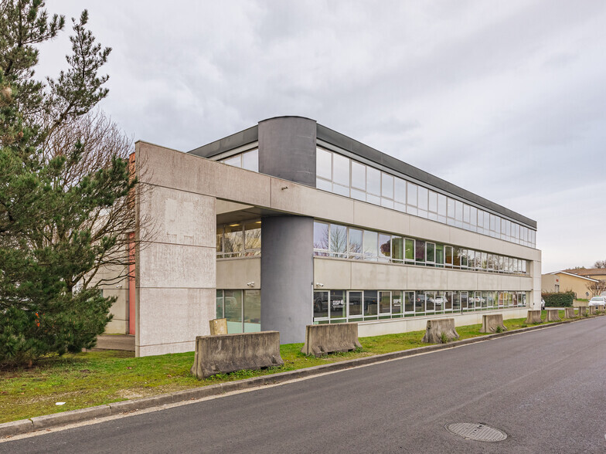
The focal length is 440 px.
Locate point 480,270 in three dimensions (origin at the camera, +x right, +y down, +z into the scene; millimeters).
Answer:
(12458, 3067, 31179)

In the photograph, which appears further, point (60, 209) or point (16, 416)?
point (60, 209)

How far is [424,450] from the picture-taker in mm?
5465

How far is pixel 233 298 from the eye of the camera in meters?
18.8

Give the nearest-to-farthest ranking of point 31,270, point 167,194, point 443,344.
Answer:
1. point 31,270
2. point 167,194
3. point 443,344

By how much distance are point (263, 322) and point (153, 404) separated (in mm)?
9723

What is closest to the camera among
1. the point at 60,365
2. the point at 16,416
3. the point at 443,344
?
the point at 16,416

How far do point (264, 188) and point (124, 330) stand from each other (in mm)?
13292

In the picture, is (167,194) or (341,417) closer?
(341,417)

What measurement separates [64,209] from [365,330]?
542 inches

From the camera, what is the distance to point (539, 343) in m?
17.7

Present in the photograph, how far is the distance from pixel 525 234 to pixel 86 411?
41.4m

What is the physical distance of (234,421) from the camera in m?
6.67

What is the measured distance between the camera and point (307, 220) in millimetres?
17431

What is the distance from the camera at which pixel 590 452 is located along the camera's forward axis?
549cm

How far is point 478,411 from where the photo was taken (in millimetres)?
7376

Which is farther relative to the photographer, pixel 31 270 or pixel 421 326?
pixel 421 326

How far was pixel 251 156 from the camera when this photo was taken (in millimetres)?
18202

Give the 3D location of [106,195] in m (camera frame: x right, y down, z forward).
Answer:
(-4.74, -0.76, 10.47)

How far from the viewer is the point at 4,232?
29.3 ft

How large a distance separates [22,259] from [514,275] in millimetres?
37223

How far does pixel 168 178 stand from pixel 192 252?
232 cm

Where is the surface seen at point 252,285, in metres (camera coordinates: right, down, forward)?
(-2.05, 2.36, 17.70)
